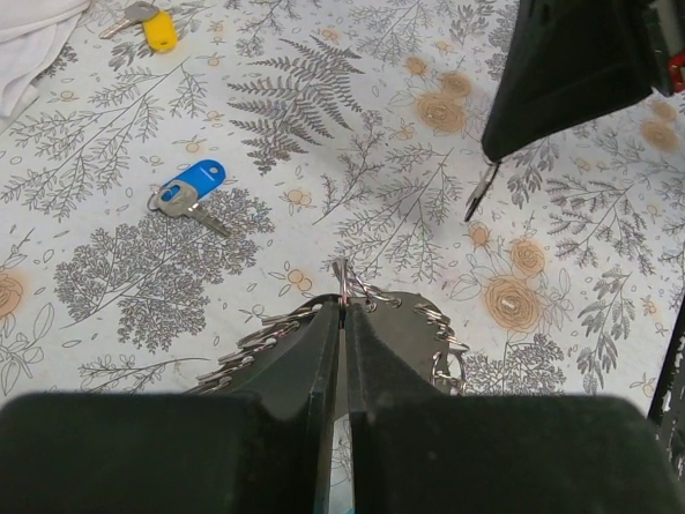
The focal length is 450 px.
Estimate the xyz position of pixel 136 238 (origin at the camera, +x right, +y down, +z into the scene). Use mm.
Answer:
(-124, -11, 273)

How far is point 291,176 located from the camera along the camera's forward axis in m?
0.314

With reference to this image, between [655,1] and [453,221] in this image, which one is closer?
[655,1]

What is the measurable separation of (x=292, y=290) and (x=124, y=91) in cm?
19.4

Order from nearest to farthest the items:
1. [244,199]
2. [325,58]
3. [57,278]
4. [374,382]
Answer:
[374,382] → [57,278] → [244,199] → [325,58]

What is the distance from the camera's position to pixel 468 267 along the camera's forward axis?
306 millimetres

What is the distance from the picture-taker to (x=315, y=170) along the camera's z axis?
32.0cm

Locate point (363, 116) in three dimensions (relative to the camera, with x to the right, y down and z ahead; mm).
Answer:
(17, -111, 353)

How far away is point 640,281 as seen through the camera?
0.326 meters

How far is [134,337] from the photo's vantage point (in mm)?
246

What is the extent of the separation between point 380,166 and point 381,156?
1.0 centimetres

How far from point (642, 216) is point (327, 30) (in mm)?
310

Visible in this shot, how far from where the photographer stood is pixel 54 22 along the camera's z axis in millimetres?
330

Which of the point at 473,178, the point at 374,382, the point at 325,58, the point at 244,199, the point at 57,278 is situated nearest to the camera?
the point at 374,382

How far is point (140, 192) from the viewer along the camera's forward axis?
28.7 centimetres

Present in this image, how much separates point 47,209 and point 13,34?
0.470 feet

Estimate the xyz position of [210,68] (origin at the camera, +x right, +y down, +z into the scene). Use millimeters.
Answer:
(-102, -146, 347)

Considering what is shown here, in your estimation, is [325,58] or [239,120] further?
[325,58]

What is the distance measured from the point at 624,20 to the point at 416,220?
0.550ft

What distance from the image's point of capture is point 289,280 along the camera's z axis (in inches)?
10.94

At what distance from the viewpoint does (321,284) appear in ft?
0.920

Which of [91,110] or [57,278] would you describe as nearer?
[57,278]

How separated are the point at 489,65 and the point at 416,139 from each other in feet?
0.430
